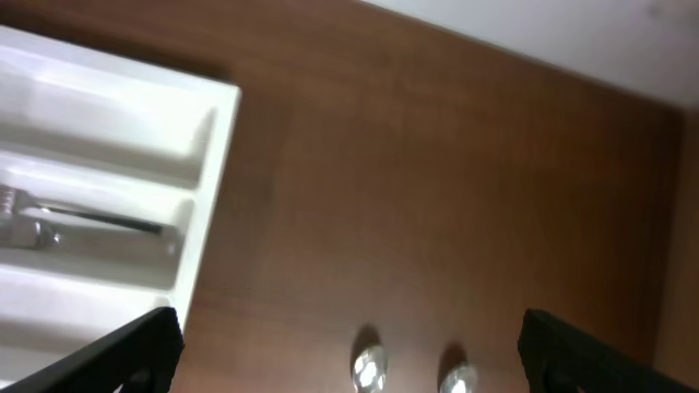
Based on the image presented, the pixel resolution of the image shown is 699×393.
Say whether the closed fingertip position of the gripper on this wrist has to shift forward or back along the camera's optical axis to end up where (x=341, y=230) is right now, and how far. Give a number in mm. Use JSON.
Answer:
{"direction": "forward", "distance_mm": 332}

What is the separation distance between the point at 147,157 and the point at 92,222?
3.55 inches

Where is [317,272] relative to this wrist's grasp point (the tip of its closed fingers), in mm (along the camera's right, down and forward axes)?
(-34, 56, 324)

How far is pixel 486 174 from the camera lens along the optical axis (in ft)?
1.522

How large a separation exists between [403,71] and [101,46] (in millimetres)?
355

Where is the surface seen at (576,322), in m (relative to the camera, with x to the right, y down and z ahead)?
(0.309, 0.171, 0.472)

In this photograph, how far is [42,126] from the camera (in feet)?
1.241

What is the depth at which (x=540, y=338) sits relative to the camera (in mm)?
85

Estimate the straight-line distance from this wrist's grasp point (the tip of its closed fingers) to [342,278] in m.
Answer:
0.335

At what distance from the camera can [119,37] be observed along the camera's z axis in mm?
399

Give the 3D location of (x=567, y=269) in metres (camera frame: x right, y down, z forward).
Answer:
(0.298, 0.100, 0.475)

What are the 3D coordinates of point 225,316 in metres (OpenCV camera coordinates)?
(-0.136, 0.136, 0.399)

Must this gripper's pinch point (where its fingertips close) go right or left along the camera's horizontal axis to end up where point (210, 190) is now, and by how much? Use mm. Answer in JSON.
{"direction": "left", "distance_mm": 138}

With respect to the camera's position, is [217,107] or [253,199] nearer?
[217,107]

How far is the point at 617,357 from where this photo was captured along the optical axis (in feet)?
0.216

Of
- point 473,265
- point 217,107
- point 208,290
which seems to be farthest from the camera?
point 473,265

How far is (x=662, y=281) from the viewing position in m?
0.499

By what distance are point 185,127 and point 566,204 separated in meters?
0.499

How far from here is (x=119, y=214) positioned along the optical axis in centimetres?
38.6

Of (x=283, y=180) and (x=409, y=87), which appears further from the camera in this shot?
(x=409, y=87)

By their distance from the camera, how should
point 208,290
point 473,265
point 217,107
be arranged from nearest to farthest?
point 217,107
point 208,290
point 473,265

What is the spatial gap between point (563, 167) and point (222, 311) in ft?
1.566

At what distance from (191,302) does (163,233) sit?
0.084m

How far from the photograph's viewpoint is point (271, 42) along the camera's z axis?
0.428 metres

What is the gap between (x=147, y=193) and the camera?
0.392 m

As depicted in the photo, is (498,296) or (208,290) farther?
(498,296)

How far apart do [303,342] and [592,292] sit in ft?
1.293
